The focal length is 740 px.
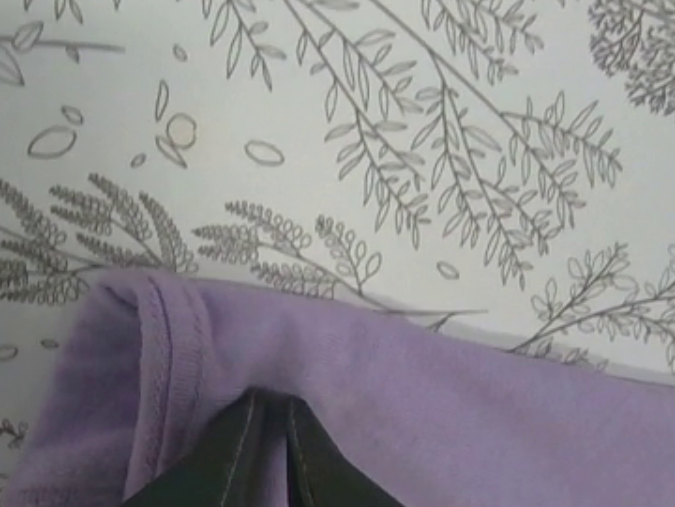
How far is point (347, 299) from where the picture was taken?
6.07 inches

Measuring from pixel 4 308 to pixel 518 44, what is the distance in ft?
0.379

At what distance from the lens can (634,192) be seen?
17.4cm

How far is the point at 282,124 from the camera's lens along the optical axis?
14.5 cm

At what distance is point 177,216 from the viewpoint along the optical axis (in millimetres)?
140

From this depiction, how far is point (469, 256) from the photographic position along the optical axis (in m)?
0.162

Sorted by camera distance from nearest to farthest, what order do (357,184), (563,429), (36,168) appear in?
1. (36,168)
2. (357,184)
3. (563,429)

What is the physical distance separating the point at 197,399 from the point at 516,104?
90 millimetres

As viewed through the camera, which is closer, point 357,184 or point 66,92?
point 66,92

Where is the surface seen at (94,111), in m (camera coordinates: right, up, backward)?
(-0.044, 0.026, -0.133)

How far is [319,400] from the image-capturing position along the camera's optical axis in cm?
15.3

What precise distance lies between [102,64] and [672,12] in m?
0.122

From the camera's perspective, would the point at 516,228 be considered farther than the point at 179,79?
Yes

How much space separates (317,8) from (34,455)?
102 mm

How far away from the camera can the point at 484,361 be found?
0.165 meters

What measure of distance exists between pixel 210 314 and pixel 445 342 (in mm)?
53

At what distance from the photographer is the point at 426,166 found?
156 millimetres

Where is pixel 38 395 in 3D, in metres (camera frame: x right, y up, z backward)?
(-0.057, -0.027, -0.135)

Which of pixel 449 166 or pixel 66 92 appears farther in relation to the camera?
pixel 449 166

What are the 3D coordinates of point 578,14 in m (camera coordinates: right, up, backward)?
(0.050, 0.050, -0.163)

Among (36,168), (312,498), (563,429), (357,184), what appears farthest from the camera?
(563,429)

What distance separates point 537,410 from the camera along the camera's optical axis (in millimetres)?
172

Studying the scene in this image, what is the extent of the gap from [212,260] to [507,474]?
0.285 ft
